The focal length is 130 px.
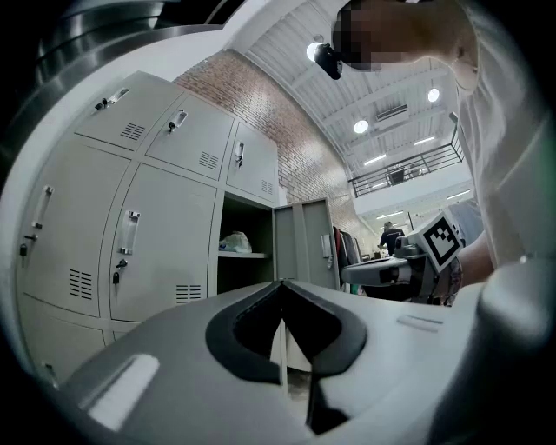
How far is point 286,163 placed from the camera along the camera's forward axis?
165.7 cm

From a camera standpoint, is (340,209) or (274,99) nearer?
(274,99)

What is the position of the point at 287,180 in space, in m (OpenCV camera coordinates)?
(0.120, -0.501, 1.590)

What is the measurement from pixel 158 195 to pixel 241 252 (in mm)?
341

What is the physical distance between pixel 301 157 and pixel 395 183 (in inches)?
145.64

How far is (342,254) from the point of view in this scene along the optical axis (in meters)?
0.998

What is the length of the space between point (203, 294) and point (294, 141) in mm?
2381

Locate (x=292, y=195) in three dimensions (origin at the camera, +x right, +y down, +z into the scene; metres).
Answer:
(0.171, -0.311, 1.579)

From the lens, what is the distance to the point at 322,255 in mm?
476

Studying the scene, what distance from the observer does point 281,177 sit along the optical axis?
1.510 m

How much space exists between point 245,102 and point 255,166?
59.78 inches

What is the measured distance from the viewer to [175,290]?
0.263 metres

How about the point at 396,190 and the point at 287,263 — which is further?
the point at 396,190

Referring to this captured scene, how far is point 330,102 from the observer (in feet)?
9.263

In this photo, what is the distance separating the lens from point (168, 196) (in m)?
0.306

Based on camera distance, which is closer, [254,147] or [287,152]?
[254,147]

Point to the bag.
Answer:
[235, 243]

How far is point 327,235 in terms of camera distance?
0.490 m
